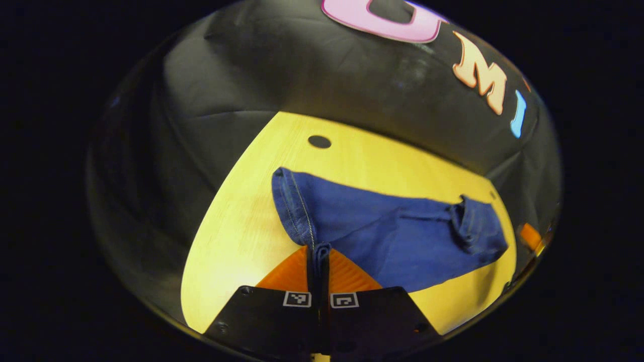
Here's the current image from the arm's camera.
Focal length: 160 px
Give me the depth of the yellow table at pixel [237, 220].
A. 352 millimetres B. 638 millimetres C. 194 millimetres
C. 194 millimetres
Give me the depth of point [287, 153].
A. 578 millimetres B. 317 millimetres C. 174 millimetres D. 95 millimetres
B. 317 millimetres
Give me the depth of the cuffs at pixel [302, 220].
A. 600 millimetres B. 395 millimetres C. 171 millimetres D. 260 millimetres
C. 171 millimetres
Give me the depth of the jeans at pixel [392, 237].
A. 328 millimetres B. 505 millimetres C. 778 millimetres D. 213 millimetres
D. 213 millimetres
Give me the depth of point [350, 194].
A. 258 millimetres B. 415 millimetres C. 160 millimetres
A. 258 millimetres
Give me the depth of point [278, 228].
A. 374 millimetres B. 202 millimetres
B. 202 millimetres
